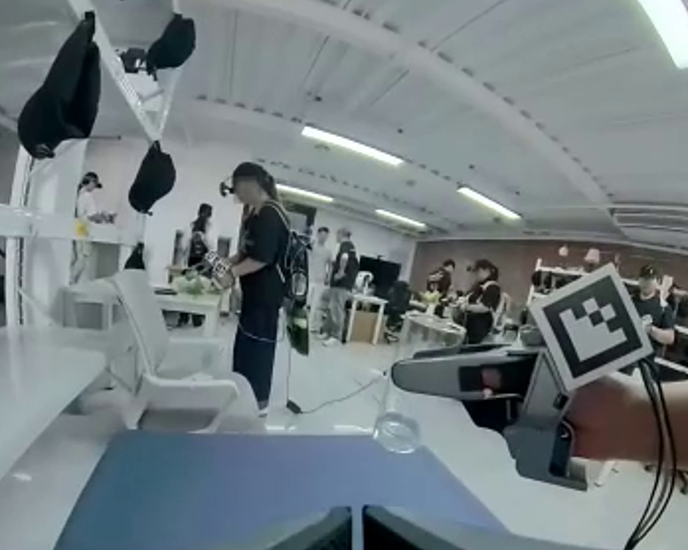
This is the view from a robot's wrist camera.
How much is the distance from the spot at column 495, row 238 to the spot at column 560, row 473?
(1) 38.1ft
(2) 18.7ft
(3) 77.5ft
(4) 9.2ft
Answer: (2)
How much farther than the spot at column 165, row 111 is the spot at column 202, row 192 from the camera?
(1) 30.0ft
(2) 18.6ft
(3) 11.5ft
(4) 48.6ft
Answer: (3)
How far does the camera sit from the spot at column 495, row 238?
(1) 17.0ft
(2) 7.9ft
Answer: (1)
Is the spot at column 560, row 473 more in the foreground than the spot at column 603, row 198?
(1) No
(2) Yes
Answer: (2)
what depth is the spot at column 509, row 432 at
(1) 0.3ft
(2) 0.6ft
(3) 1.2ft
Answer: (2)
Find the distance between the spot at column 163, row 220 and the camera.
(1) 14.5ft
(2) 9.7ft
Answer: (1)
